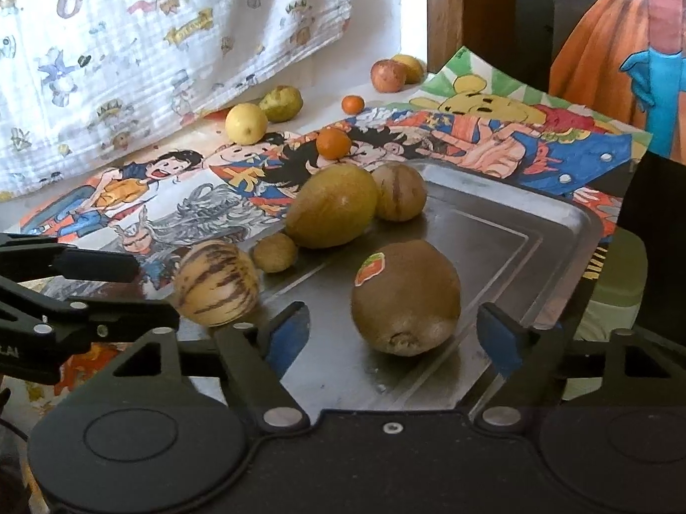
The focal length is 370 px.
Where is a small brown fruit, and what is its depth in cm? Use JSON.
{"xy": [275, 253], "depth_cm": 23.8}
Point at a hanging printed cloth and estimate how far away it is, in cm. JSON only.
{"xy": [140, 1], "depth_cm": 31.1}
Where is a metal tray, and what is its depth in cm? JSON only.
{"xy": [539, 235], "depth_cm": 26.8}
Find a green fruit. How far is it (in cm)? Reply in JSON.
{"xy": [282, 103], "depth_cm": 49.4}
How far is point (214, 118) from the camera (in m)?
0.482
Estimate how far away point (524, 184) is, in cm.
33.4
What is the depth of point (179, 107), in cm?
41.8
